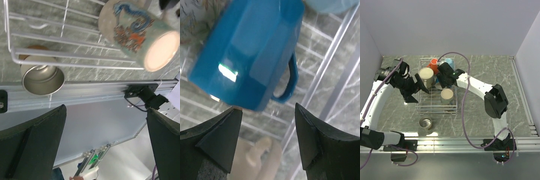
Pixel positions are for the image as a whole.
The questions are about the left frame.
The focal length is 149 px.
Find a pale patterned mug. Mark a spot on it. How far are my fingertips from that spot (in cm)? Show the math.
Where the fingertips would meet: pixel (106, 109), depth ≈ 14.9 cm
Pale patterned mug: pixel (137, 32), depth ≈ 22.6 cm
Ahead = object depth - fingertip depth = 22.6 - 14.9 = 7.7 cm
Right of the fingertips ≈ 4.5 cm
Down from the fingertips ≈ -10.9 cm
Distance = √(ahead² + right² + down²) = √(7.7² + 4.5² + (-10.9)²) = 14.1 cm
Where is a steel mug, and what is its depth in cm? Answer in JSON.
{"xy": [42, 78], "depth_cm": 33.5}
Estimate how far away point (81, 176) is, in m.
0.988
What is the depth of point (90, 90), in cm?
50.0
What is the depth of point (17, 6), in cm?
25.0
